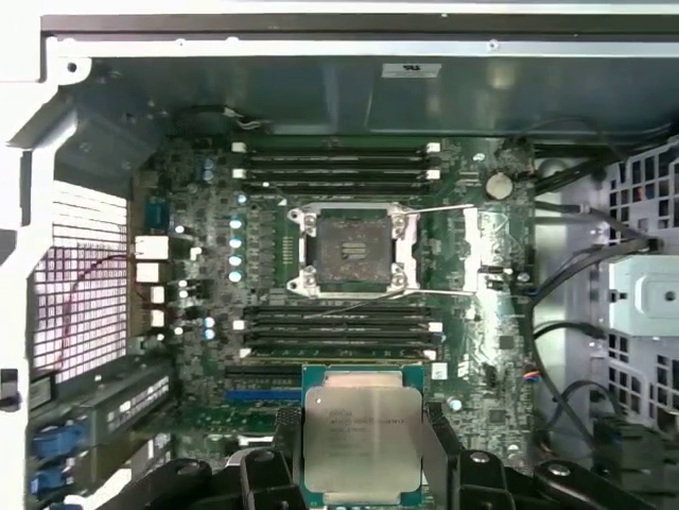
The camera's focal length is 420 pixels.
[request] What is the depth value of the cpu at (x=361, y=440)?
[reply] 6.0 in
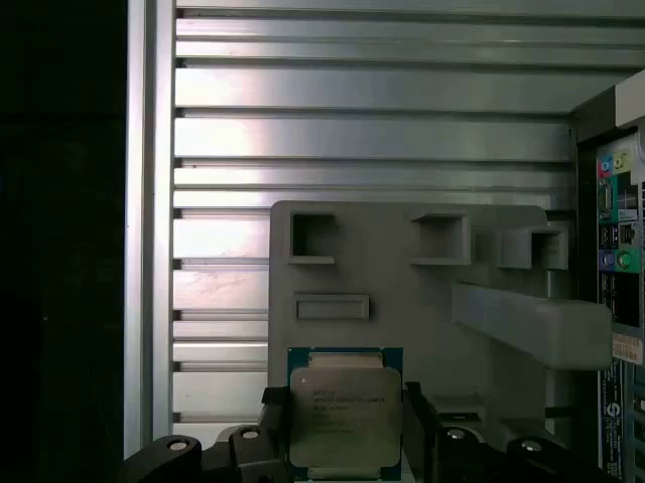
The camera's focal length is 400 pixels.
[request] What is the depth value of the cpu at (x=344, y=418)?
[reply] 5.5 in
